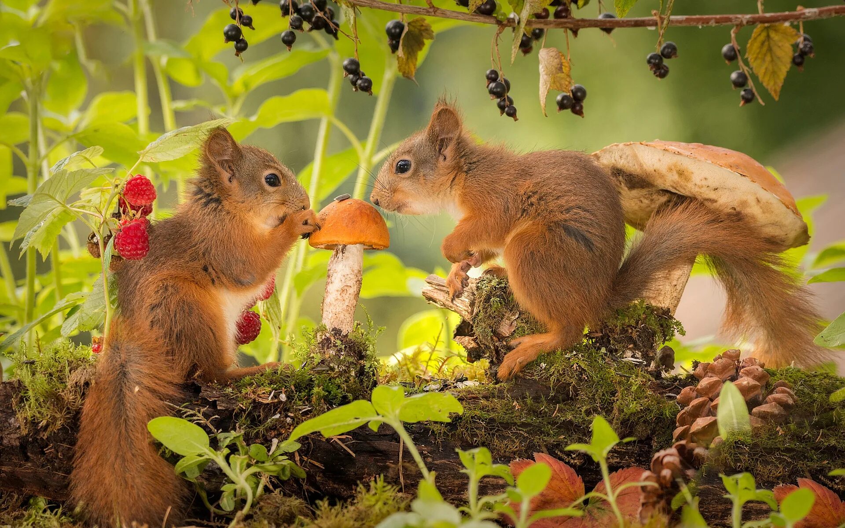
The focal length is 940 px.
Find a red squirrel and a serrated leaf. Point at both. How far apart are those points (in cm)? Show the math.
Red squirrel: pixel (583, 243), depth ≈ 52.4 cm
Serrated leaf: pixel (180, 141), depth ≈ 47.0 cm
Gap across the image ≈ 21.6 cm
Depth gap = 52.4 - 47.0 = 5.4 cm
Distance = √(gap across the image² + depth gap²) = √(21.6² + 5.4²) = 22.3 cm
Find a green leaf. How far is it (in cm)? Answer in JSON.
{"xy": [285, 111], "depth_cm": 65.4}
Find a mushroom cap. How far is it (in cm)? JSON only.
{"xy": [702, 183], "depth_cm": 52.1}
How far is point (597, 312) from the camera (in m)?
0.523
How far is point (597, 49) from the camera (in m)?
0.940
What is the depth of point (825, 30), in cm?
86.5
